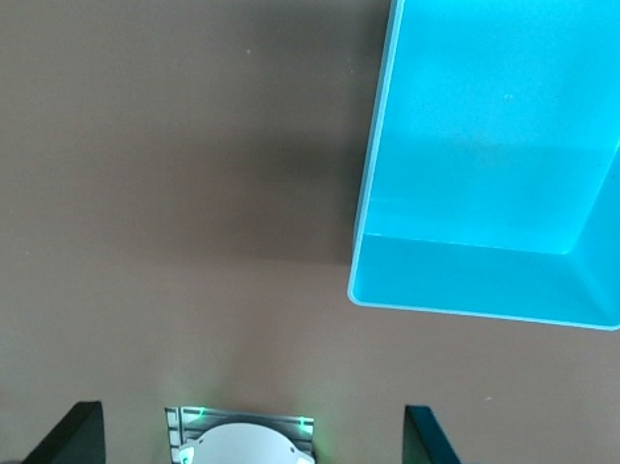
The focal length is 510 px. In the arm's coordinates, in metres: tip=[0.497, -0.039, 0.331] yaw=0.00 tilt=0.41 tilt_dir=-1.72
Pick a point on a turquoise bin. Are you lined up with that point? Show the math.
Turquoise bin: pixel (540, 158)
Going straight down, the gripper lands at: (299, 112)
Error right in the image ≈ 0.218 m
Error up in the image ≈ -0.040 m
Image right, in the arm's axes = (cos(yaw), sin(yaw)) = (cos(0.00), sin(0.00)) = (1.000, 0.000)
Image up, in the arm's axes = (-sin(yaw), cos(yaw)) = (0.000, 1.000)
Move = error right * image right + error up * image up = 0.218 * (1.000, 0.000) + (-0.040) * (0.000, 1.000) = (0.218, -0.040) m
Goal = tip + move = (0.497, -0.039) + (0.218, -0.040) = (0.715, -0.079) m
Distance to move = sqrt(0.218^2 + (-0.040)^2) = 0.222 m
Lined up (within 0.02 m)? 0.222 >= 0.02, so no
